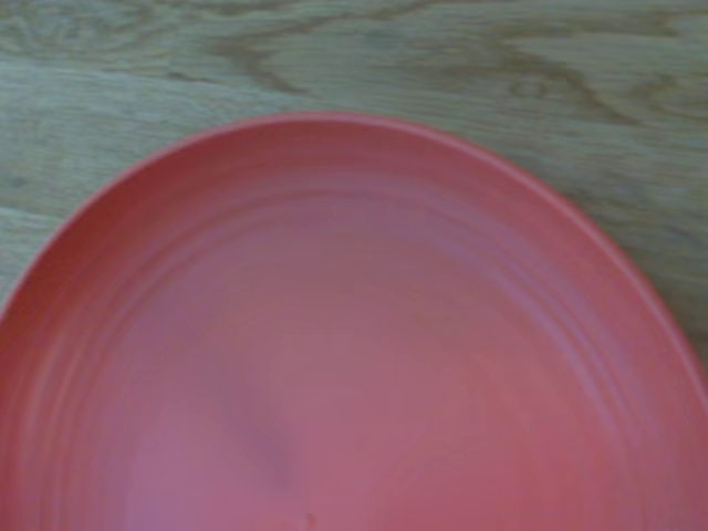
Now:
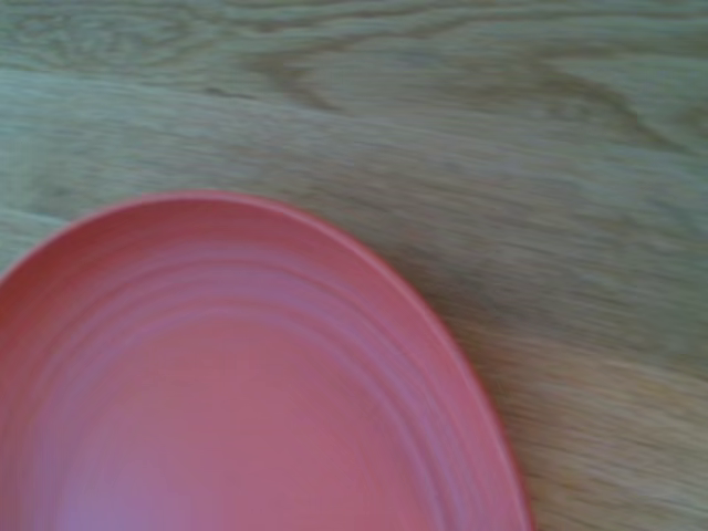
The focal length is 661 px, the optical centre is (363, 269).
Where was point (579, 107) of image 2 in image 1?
[538, 85]
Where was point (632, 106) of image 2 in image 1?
[589, 83]
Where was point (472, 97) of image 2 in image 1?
[435, 77]
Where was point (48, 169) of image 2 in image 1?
[6, 158]
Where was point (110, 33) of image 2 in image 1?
[69, 20]
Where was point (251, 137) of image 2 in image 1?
[215, 121]
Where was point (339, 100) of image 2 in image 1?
[303, 82]
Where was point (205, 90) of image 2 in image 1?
[167, 74]
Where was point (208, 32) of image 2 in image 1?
[169, 17]
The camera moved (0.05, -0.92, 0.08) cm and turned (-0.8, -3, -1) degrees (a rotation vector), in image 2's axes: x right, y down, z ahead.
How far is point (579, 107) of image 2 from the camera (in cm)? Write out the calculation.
Match in image 1: (538, 85)
Lens distortion: small
With the camera's turn undone = (538, 85) rotated by (0.8, 3, 1) degrees = (580, 76)
Parallax in y = 76 - 107 = -31 px
Pixels from centre = 76 - 269 = -193 px
Depth = (focal length * move down - pixels from centre * move ahead) / parallax = (661 * (-0.92) - (-193) * 0.08) / (-31) = (-608.12 - (-15.44)) / (-31) = -592.68 / (-31) = 19.1 cm
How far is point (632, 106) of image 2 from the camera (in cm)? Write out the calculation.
Match in image 1: (589, 83)
Lens distortion: small
With the camera's turn undone = (589, 83) rotated by (0.8, 3, 1) degrees = (633, 74)
Parallax in y = 74 - 106 = -32 px
Pixels from centre = 74 - 269 = -195 px
Depth = (focal length * move down - pixels from centre * move ahead) / parallax = (661 * (-0.92) - (-195) * 0.08) / (-32) = (-608.12 - (-15.6)) / (-32) = -592.52 / (-32) = 18.5 cm
